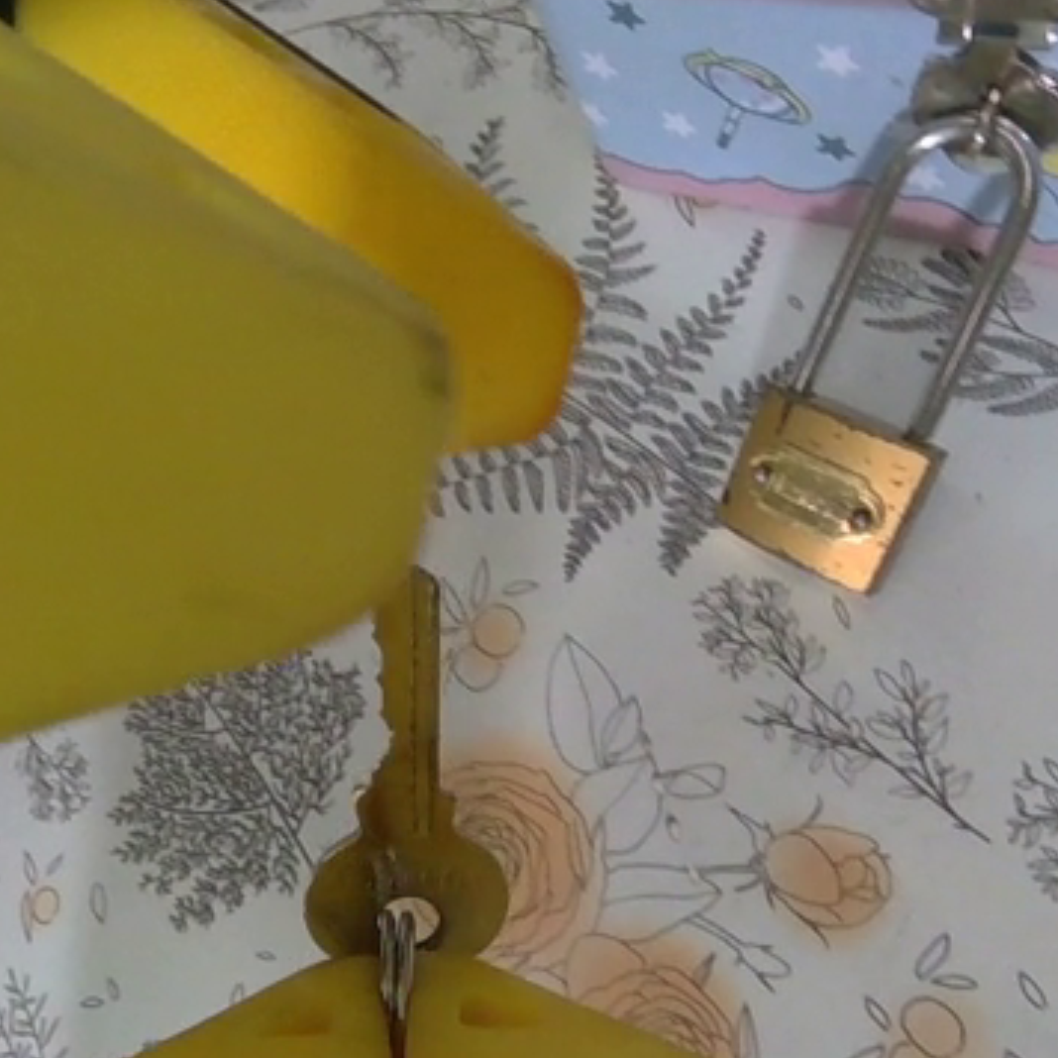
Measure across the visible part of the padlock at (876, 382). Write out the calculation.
Physical span ≈ 7.2 cm
Opposite edges: (789, 557), (1007, 121)
Span in pixels = √((1007 - 789)² + (557 - 121)²) = 487 px
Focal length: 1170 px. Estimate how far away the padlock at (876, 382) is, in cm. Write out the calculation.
Depth = focal length · physical span / span in pixels = 1170 · 7.2 / 487 = 17.3 cm
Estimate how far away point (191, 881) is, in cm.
23.4
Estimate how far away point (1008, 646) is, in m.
0.184
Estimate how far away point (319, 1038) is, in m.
0.077
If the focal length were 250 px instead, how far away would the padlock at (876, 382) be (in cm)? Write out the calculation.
Depth = focal length · physical span / span in pixels = 250 · 7.2 / 487 = 3.7 cm
